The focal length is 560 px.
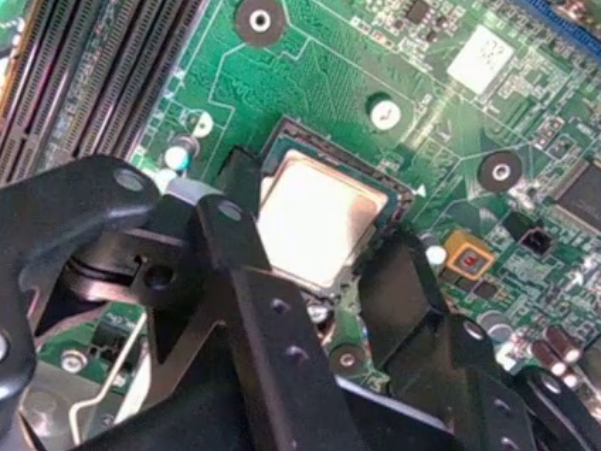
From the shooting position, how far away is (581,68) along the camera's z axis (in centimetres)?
14.3

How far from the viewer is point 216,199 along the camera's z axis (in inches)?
4.32

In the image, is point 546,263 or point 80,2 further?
point 546,263

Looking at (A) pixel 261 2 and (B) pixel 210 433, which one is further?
(A) pixel 261 2

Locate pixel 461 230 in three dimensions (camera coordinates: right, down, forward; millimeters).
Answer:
(46, 2, 161)

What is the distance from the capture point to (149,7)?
12.6cm

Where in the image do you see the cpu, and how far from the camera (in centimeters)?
(319, 217), 15.0 centimeters

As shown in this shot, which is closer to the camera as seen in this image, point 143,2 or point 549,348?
point 143,2

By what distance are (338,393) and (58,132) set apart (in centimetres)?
10.2

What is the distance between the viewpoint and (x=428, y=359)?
11.4 cm

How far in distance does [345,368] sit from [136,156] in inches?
3.67

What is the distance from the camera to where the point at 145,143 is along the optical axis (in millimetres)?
145

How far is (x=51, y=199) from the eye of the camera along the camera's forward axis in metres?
0.089

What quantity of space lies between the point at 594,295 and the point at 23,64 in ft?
0.563

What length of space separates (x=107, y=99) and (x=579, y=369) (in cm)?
16.4

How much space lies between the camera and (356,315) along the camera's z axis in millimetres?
173

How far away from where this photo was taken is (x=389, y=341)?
0.131m

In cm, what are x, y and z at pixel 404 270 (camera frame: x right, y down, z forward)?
(2.6, 1.1, 14.0)
